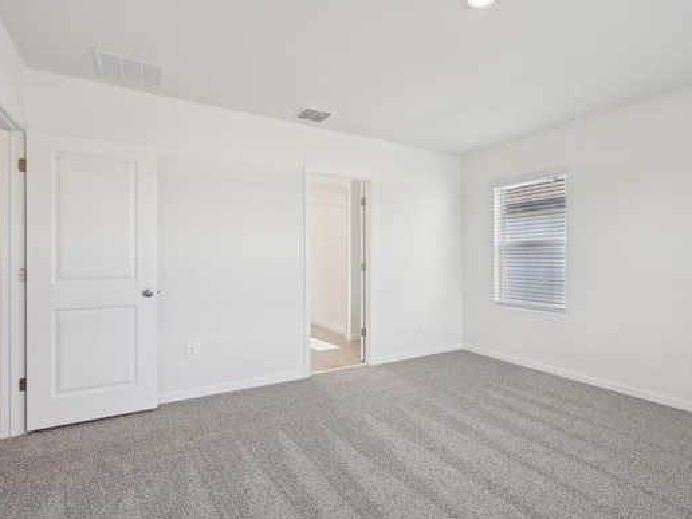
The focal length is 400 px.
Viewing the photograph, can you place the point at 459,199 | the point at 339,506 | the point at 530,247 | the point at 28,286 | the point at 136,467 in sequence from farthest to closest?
1. the point at 459,199
2. the point at 530,247
3. the point at 28,286
4. the point at 136,467
5. the point at 339,506

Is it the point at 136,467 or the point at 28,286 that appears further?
the point at 28,286

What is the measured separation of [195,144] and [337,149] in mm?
1366

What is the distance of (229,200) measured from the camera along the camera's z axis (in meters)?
3.53

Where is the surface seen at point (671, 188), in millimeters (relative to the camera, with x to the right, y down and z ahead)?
(2559, -559, 2947)

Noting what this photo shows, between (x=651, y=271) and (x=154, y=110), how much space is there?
13.8 ft

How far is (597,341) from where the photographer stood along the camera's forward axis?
3469 mm

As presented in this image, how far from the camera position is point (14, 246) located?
9.08 ft

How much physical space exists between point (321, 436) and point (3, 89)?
279 centimetres

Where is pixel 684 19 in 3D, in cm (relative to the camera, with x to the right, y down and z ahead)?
(185, -131, 203)

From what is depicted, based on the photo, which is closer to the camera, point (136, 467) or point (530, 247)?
point (136, 467)

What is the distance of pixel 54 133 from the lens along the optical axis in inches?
116

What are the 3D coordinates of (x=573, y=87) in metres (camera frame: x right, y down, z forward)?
(1.74, -1.31, 2.91)

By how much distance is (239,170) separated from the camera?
3572mm

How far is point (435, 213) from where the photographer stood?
475 cm

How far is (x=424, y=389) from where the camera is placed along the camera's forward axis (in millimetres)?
3499

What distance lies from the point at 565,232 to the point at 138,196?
376 cm

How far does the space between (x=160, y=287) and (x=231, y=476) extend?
1.68m

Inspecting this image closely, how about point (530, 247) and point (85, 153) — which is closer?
point (85, 153)

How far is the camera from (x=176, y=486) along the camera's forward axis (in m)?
2.11

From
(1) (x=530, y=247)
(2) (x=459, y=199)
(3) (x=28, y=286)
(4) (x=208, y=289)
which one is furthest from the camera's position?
(2) (x=459, y=199)

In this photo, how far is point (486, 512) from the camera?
1.80 m

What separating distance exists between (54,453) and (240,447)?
1087mm
